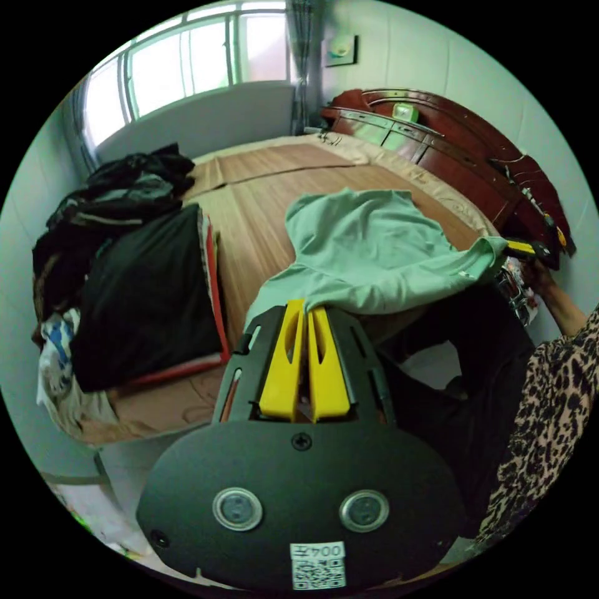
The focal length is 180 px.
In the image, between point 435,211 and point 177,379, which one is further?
point 435,211

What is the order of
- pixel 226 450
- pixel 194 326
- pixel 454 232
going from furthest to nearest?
pixel 454 232, pixel 194 326, pixel 226 450

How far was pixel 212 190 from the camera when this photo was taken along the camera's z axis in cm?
66.2

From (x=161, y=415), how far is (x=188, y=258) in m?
0.337

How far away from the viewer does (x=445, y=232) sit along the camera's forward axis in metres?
0.542

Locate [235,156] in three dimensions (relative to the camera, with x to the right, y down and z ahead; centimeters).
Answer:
(-49.5, -106.9, 95.5)

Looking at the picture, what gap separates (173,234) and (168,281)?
134 mm

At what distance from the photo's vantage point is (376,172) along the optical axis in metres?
0.831

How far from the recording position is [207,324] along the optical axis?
0.252 m

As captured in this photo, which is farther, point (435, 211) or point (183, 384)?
point (435, 211)

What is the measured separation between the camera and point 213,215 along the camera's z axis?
0.553m

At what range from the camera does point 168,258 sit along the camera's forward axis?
0.911 ft

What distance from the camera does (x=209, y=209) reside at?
0.578 metres

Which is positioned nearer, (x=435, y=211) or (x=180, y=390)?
(x=180, y=390)

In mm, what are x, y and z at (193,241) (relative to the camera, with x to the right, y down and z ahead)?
(-231, -130, 313)

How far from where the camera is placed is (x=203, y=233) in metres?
0.365

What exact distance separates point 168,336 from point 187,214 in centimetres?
30.4

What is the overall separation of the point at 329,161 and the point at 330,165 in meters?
0.101

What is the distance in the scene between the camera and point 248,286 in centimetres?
39.5

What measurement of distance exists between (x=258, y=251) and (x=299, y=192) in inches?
14.42

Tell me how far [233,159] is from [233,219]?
2.817ft

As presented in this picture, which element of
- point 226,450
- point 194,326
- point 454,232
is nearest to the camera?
point 226,450

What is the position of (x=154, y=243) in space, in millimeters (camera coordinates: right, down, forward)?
(-324, -131, 287)
